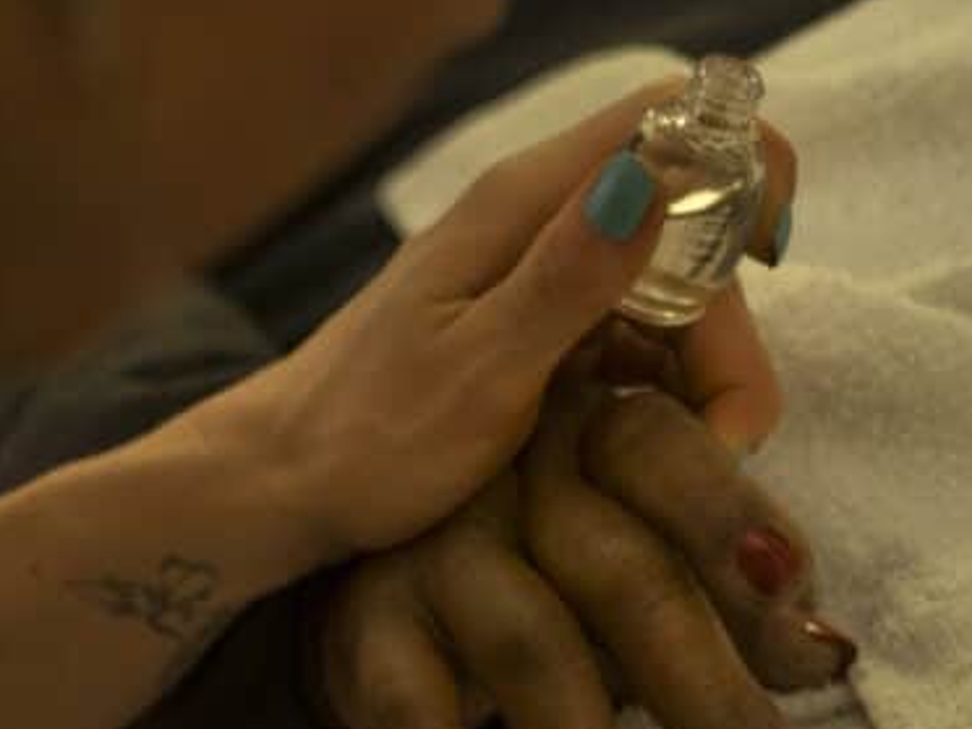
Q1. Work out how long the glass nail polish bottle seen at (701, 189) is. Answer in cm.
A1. 5.8 centimetres

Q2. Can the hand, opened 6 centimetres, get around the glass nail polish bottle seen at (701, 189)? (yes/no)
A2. yes

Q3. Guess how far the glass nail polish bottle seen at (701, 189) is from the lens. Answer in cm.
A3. 66.0 centimetres

